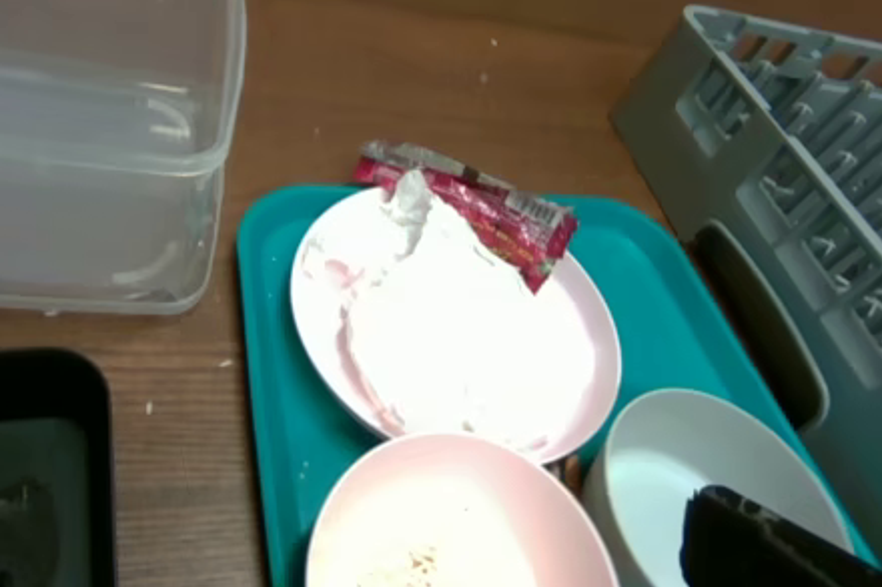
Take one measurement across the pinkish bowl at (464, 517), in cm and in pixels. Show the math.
Physical span ≈ 11.6 cm
Opposite edges: (311, 535), (598, 535)
Span in the image = 598 - 311 = 287 px
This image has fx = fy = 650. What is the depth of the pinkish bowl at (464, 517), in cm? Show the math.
Distance from the camera = focal length * physical span / span in the image = 650 * 11.6 / 287 = 26.3 cm
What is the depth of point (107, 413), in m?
0.247
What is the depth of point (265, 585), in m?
0.261
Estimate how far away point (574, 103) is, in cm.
57.7
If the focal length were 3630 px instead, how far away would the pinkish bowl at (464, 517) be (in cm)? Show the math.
Distance from the camera = focal length * physical span / span in the image = 3630 * 11.6 / 287 = 146.7 cm
